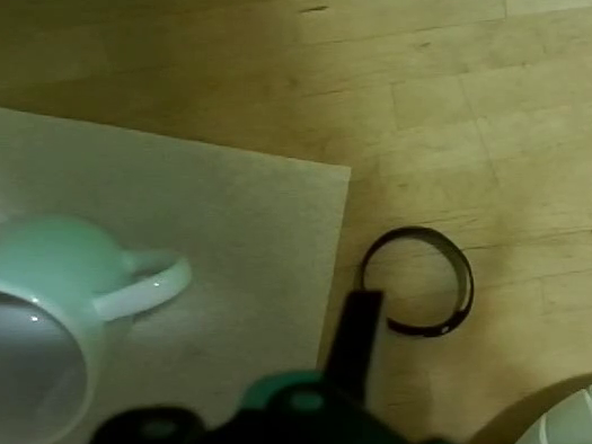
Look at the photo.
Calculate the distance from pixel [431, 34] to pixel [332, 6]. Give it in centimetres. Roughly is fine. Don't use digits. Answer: five centimetres
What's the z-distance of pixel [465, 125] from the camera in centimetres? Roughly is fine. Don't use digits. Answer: forty-two centimetres
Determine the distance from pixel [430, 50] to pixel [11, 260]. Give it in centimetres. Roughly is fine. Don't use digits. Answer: twenty-two centimetres
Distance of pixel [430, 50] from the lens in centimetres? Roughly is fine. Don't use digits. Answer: forty-one centimetres
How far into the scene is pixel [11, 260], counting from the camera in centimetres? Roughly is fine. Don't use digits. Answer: forty centimetres
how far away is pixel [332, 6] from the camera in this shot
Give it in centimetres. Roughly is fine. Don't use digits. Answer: forty centimetres
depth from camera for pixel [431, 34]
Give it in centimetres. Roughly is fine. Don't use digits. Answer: forty centimetres
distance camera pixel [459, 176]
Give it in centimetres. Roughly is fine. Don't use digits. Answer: forty-three centimetres
